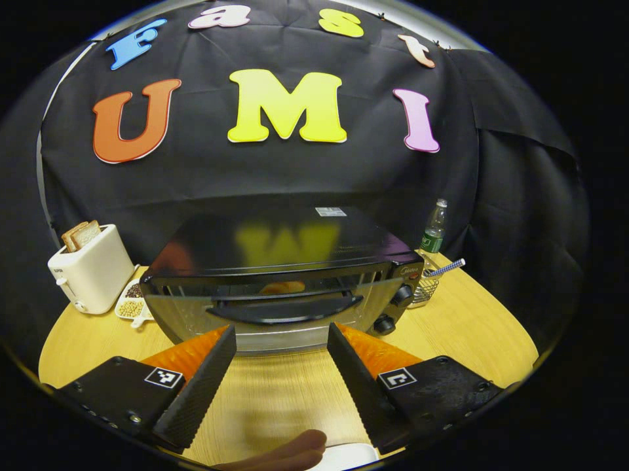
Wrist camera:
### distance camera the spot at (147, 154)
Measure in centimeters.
Roughly 37.4 centimeters from the viewpoint.

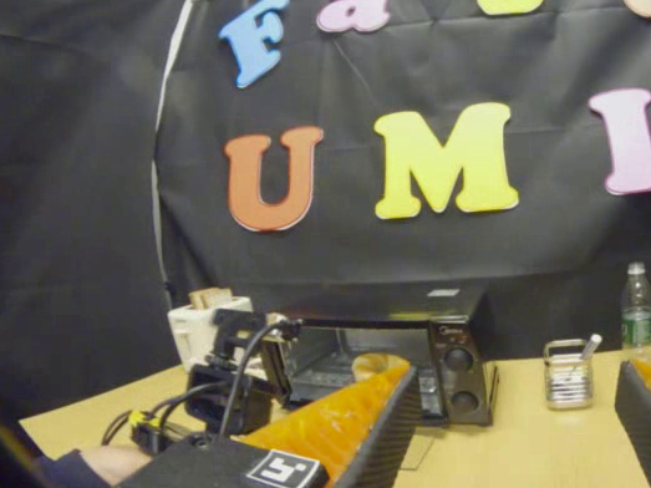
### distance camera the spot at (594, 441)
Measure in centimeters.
Roughly 37.2 centimeters from the viewpoint.

